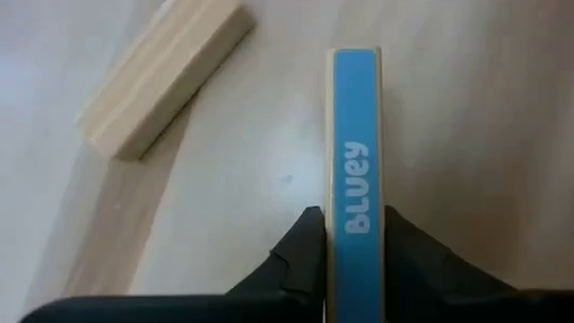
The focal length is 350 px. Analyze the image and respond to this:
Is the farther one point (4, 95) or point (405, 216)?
point (4, 95)

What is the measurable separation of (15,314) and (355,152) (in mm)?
162

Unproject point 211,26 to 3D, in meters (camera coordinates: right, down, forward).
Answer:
(-0.026, -0.048, 0.127)

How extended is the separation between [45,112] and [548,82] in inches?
7.80

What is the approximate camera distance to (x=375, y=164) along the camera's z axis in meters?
0.083

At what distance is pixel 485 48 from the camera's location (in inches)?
4.60

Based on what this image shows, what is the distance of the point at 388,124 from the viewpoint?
0.123 meters

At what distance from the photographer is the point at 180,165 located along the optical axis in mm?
142

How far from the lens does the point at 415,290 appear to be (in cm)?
6.5

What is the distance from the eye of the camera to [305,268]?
2.66 inches

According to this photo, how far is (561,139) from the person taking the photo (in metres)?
0.108

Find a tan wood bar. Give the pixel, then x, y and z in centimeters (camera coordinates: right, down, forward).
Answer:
(165,65), at (-4.3, -3.4, 13.0)

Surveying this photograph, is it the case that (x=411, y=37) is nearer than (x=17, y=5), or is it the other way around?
(x=411, y=37)

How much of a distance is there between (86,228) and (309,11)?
12.5 centimetres

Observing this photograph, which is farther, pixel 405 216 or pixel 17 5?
pixel 17 5

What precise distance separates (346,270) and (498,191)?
0.067 meters

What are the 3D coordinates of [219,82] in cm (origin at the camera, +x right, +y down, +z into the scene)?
(-2.6, -3.1, 14.1)

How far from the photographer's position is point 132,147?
13.6 centimetres
